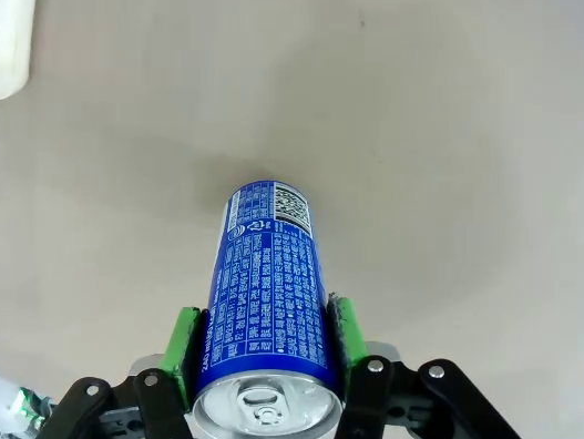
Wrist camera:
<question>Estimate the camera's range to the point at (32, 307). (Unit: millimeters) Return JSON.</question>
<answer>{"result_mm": 329}</answer>
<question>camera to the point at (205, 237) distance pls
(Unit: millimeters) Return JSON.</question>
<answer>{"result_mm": 262}</answer>
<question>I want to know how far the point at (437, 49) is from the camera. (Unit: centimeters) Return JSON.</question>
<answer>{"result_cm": 19.0}</answer>
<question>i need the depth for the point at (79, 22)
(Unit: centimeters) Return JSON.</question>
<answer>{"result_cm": 20.2}</answer>
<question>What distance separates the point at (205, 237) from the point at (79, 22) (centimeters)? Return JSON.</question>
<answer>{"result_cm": 16.3}</answer>
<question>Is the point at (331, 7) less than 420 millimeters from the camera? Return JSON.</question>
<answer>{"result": true}</answer>
